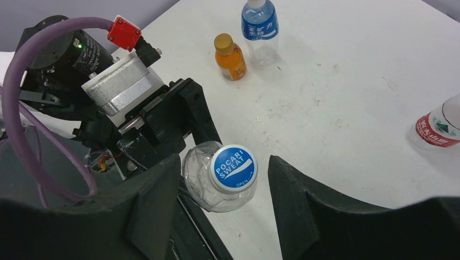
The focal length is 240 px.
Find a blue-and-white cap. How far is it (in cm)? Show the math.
Location: (234, 162)
Edge pixels: (229, 145), (238, 192)
Size in pixels = √((238 − 229)² + (192 − 145)²) = 48 px
Physical size ≈ 2.9 cm
Distance = focal length × physical size ÷ size in pixels = 240 × 2.9 ÷ 48 = 14.5 cm
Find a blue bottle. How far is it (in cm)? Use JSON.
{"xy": [259, 20], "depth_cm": 43.3}
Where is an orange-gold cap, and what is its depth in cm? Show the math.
Location: (224, 45)
Edge pixels: (220, 34), (227, 54)
Size in pixels = √((227 − 220)² + (54 − 34)²) = 21 px
Physical size ≈ 4.5 cm
Distance = focal length × physical size ÷ size in pixels = 240 × 4.5 ÷ 21 = 51.4 cm
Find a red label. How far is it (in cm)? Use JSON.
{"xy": [433, 138], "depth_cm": 39.6}
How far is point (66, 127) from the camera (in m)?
0.44
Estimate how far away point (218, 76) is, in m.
0.61
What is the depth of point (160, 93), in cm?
22.1
